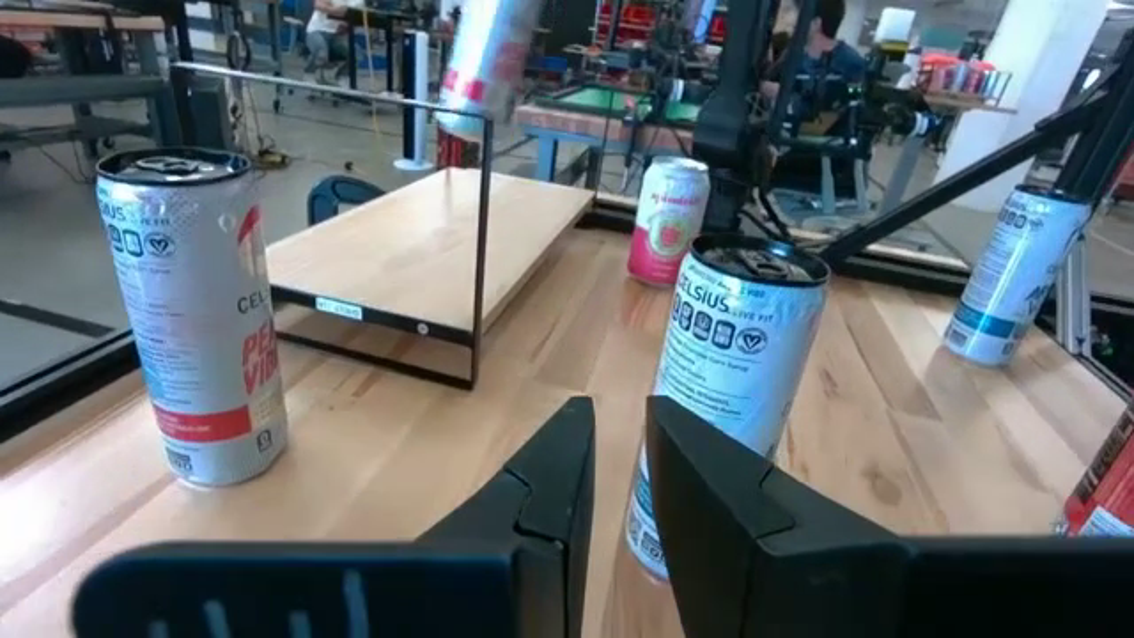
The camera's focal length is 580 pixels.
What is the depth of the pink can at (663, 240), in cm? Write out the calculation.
Actual span ≈ 12.7 cm
Endpoints: (654, 285), (682, 158)
Apparent span = √((682 - 654)² + (285 - 158)²) = 130 px
Depth = focal length × actual span / apparent span = 580 × 12.7 / 130 = 56.7 cm
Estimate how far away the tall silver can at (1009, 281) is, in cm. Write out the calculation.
Actual span ≈ 15.6 cm
Endpoints: (968, 358), (1057, 192)
Apparent span = √((1057 - 968)² + (358 - 192)²) = 188 px
Depth = focal length × actual span / apparent span = 580 × 15.6 / 188 = 48.1 cm
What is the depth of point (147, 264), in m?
0.229
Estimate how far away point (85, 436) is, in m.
0.309
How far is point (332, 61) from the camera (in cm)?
471.0
